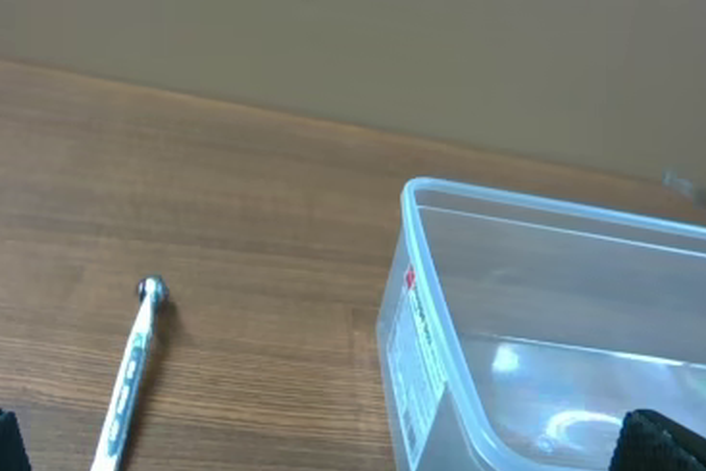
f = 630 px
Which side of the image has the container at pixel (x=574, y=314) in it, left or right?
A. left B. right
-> B
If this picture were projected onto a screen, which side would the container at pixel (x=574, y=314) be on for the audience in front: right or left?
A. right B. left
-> A
